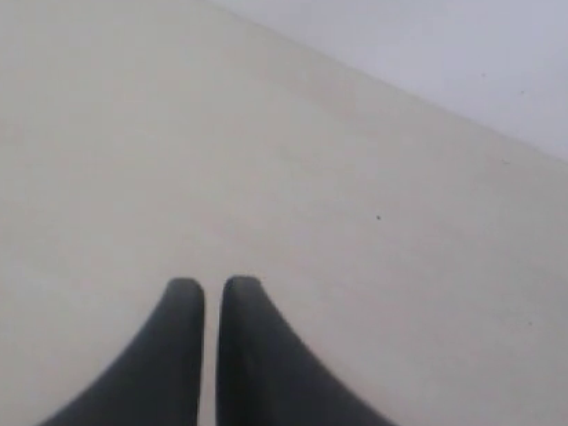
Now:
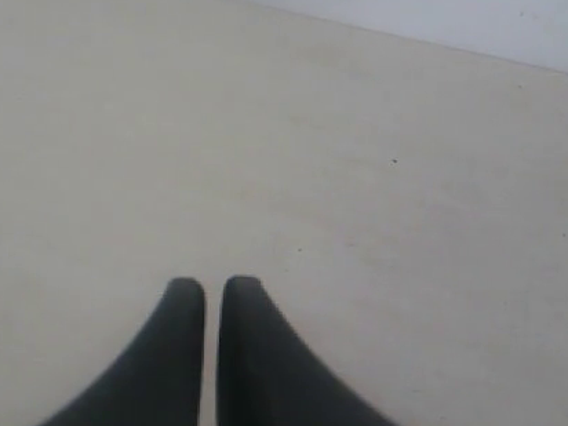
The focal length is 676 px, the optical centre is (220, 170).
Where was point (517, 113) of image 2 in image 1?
[502, 187]
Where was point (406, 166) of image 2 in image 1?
[388, 221]
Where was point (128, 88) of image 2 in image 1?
[127, 87]
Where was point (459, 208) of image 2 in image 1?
[434, 275]
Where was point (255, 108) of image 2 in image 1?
[250, 132]
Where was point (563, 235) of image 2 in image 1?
[529, 320]
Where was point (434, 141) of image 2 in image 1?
[419, 200]
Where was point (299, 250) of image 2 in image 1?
[271, 289]
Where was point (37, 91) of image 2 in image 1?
[34, 72]
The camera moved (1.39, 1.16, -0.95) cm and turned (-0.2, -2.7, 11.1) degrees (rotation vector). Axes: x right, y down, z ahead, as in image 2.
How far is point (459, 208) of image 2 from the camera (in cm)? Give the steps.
In image 1: (434, 275)
Lens distortion: small
Corrected for the turn = (434, 275) rotated by (0.2, 2.7, -11.1) degrees = (486, 227)
Shift in x = 486 - 459 = 27 px
Pixels from centre = 486 - 220 = 266 px
Depth = (focal length · move right - pixels from centre · move ahead) / shift = (676 · 1.39 - 266 · (-0.95)) / 27 = (939.64 - (-252.7)) / 27 = 1192.34 / 27 = 44.2 cm
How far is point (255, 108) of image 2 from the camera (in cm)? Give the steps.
In image 1: (250, 132)
Lens distortion: small
Corrected for the turn = (250, 132) rotated by (0.2, 2.7, -11.1) degrees = (274, 121)
Shift in x = 274 - 255 = 19 px
Pixels from centre = 274 - 220 = 54 px
Depth = (focal length · move right - pixels from centre · move ahead) / shift = (676 · 1.39 - 54 · (-0.95)) / 19 = (939.64 - (-51.3)) / 19 = 990.94 / 19 = 52.2 cm
